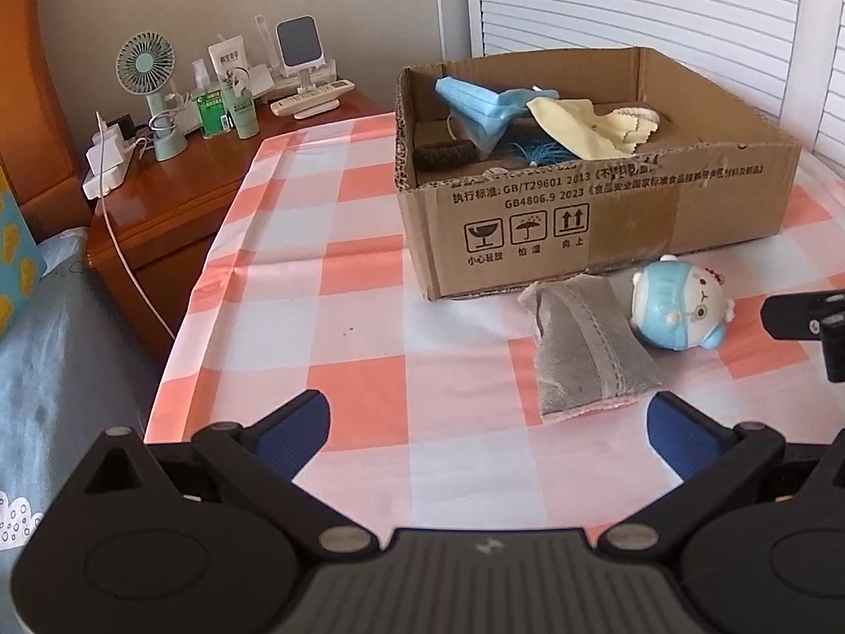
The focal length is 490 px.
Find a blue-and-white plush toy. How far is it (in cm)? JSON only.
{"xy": [678, 308], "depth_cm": 22.2}
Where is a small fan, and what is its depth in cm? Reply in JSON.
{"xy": [142, 69], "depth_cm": 56.3}
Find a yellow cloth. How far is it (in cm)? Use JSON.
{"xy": [573, 127], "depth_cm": 35.8}
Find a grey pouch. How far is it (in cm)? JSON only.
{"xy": [583, 343], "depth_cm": 22.5}
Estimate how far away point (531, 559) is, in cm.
5.6
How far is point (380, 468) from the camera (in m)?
0.21
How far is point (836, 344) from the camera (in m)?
0.12
